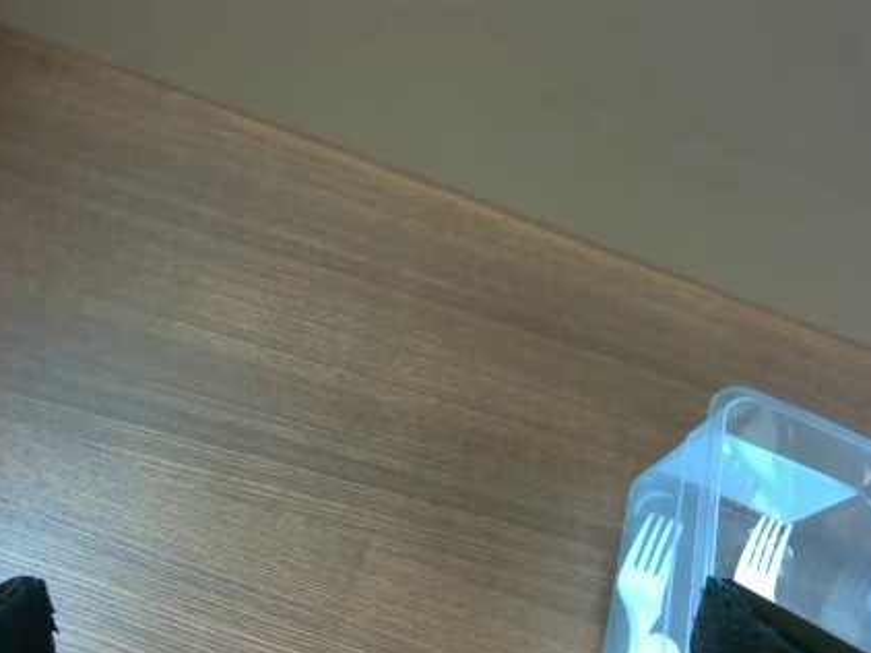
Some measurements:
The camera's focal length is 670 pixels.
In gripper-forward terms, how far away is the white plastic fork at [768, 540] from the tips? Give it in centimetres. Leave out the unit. 25.6
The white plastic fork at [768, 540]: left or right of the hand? right
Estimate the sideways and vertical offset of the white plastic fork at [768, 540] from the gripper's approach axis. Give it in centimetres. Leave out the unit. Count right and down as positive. 24.4, 20.3
